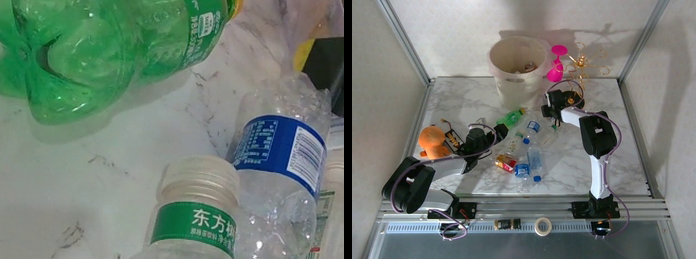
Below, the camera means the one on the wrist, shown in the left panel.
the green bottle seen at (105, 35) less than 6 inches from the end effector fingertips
yes
